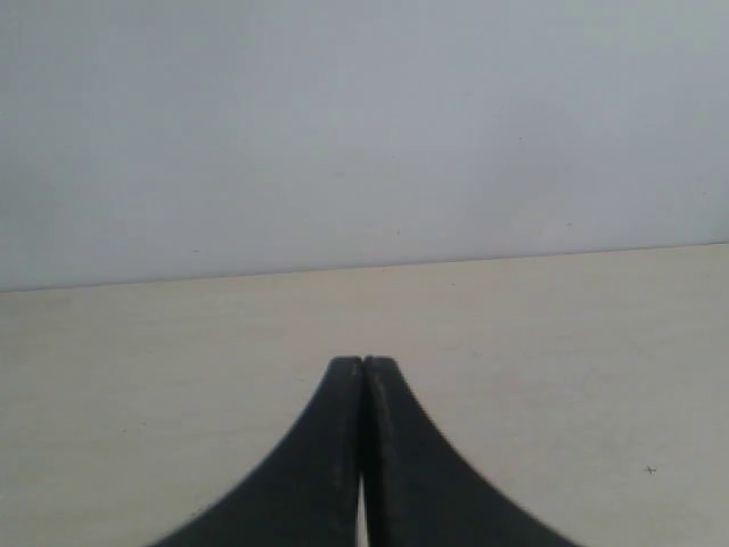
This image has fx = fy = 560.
I need to know which of the surface at (686,168) and the surface at (483,496) is farther from the camera.
surface at (686,168)
I need to know which of the surface at (586,381) and the surface at (269,219) is farther from the camera.
surface at (269,219)
I need to know which of the surface at (614,300) and the surface at (211,501) is farther from the camera.
surface at (614,300)
distance camera the surface at (140,241)
In cm, please. Number only.
64.9
Quick check: how far is the surface at (483,496) from the surface at (140,241)? In cm, please. Number only.
64.1
Taking depth into account, what's the distance between the surface at (614,300) and the surface at (686,168)? In cm, please. Number only.
26.9
how far is it the surface at (586,381) to the surface at (269,219)
In cm, please. Number only.
38.6
